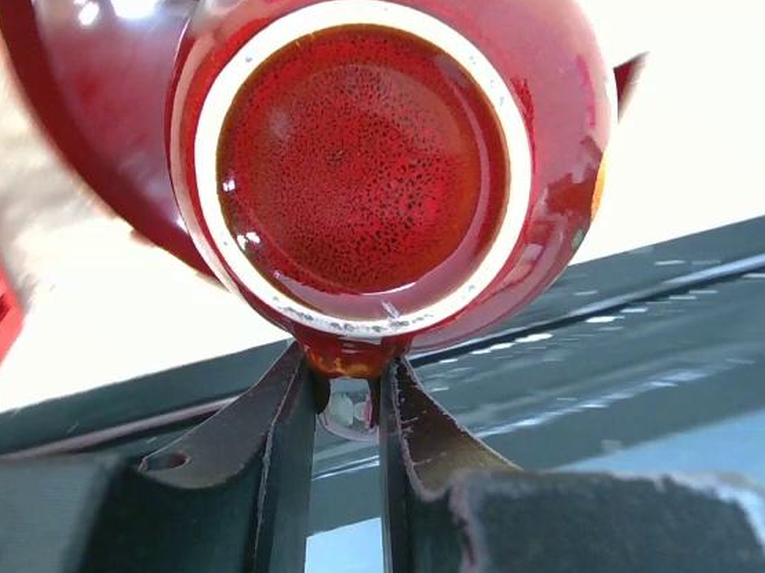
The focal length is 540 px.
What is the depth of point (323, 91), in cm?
8.9
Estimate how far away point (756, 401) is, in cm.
39.2
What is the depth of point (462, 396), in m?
0.353
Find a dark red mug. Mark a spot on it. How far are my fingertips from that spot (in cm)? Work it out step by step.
Where the fingertips would meet: at (348, 353), depth ≈ 14.8 cm
Dark red mug: at (392, 105), depth ≈ 8.9 cm
Forward = object depth − fingertip depth = 8.9 − 14.8 = -5.9 cm
Right of the fingertips ≈ 1.0 cm
Down from the fingertips ≈ -5.1 cm
Total distance = √(forward² + right² + down²) = √((-5.9)² + 1.0² + (-5.1)²) = 7.9 cm
